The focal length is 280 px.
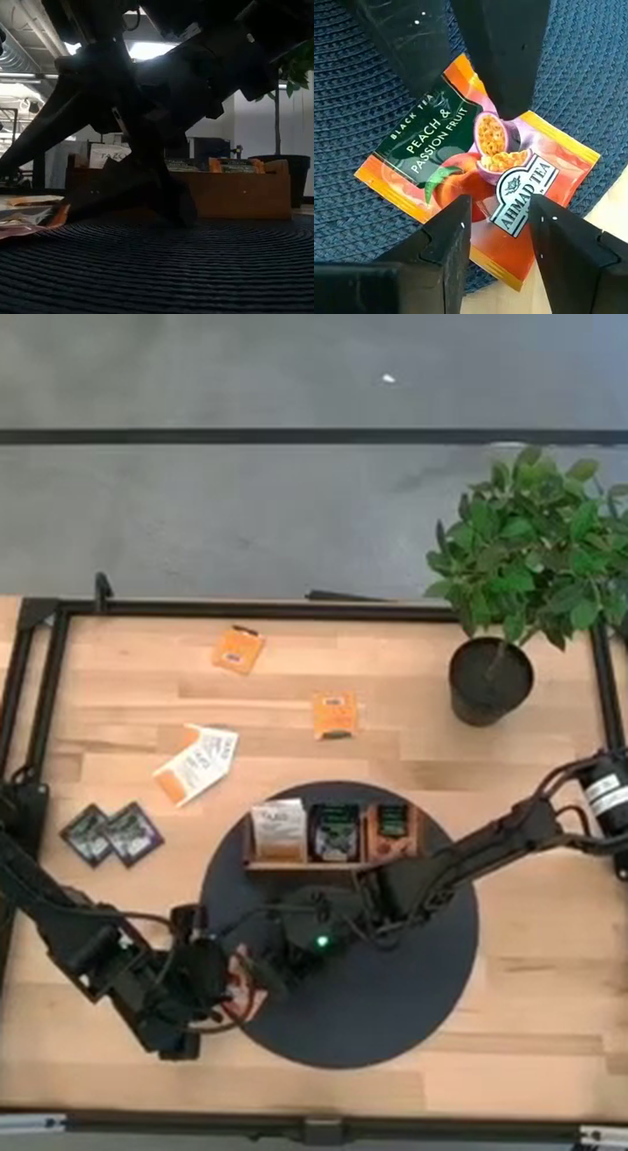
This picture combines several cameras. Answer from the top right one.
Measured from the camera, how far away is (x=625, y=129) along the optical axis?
129 millimetres

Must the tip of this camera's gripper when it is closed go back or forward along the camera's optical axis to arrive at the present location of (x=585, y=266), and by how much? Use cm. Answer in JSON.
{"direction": "back", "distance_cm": 4.7}

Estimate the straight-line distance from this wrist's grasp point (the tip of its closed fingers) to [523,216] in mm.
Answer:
13

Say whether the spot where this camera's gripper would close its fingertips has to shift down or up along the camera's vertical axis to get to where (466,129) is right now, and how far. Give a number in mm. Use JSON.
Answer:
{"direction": "up", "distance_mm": 32}

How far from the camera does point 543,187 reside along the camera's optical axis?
0.384 ft

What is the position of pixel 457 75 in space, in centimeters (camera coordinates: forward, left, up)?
(13.2, 0.6, 3.8)

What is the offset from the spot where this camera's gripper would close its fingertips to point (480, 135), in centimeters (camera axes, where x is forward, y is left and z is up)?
(1.3, 0.4, 3.0)

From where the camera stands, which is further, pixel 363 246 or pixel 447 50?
pixel 447 50

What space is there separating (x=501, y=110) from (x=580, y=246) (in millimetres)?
49

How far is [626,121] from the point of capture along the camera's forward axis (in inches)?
5.12

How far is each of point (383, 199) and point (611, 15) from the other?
0.15 m

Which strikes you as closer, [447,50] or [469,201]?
[469,201]

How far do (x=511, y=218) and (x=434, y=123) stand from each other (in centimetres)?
5.2

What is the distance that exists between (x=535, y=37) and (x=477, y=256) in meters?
0.08

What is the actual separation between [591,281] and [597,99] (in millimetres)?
96

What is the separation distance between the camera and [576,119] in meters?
0.13

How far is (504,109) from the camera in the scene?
9.4 cm

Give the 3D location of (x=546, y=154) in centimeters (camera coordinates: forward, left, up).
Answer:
(12.2, -3.2, 0.1)

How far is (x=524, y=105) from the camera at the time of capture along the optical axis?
0.326 ft

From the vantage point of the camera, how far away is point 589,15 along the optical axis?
0.15 metres

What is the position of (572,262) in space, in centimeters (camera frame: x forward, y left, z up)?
(6.9, -2.5, -2.6)

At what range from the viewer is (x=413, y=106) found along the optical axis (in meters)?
0.13

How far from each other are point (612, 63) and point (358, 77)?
0.404 feet

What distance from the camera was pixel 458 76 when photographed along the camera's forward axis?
0.431 ft
